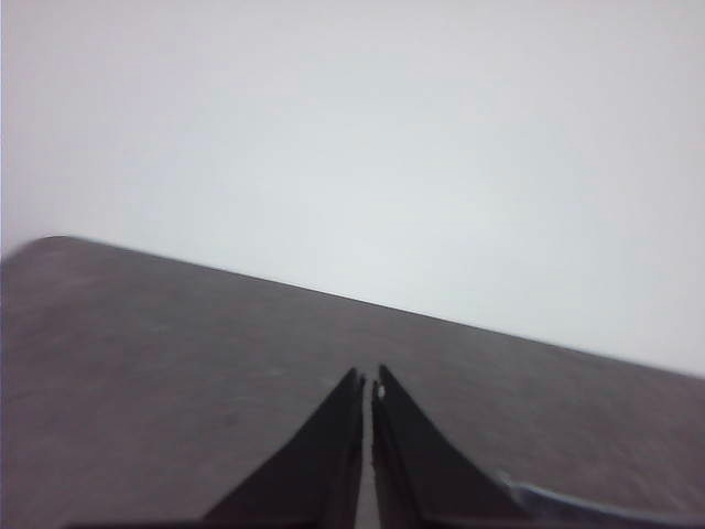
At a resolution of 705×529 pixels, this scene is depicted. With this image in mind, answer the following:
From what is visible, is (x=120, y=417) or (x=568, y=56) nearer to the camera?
(x=120, y=417)

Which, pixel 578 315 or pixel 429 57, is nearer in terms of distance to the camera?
pixel 429 57

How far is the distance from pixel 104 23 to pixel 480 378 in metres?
0.662

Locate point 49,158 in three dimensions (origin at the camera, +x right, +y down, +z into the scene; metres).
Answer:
(-0.434, -0.144, 0.687)

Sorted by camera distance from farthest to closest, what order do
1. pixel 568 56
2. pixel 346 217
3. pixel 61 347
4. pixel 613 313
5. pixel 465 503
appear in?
pixel 613 313 > pixel 346 217 > pixel 568 56 > pixel 61 347 > pixel 465 503

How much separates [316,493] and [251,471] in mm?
426

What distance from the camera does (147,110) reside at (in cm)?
66.0

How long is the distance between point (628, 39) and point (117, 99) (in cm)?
64.8

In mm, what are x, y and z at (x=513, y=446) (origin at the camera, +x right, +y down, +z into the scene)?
(169, 211, 579)

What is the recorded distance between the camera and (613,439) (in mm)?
637

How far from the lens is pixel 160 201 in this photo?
2.334 ft

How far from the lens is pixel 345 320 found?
2.373ft

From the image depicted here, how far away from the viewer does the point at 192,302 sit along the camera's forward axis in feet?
2.178

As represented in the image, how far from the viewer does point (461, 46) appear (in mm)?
621

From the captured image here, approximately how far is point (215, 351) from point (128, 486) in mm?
195

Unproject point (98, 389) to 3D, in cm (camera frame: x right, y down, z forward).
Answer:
(-26.4, 12.4, 49.5)

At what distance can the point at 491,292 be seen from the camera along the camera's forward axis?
0.773 m

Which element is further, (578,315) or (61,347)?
(578,315)

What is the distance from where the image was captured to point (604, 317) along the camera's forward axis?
2.580ft

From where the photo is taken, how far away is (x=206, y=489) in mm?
430

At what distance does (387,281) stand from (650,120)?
415mm

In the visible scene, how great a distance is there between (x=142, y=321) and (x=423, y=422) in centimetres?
58.0

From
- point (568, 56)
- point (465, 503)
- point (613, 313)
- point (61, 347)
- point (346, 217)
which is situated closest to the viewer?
point (465, 503)
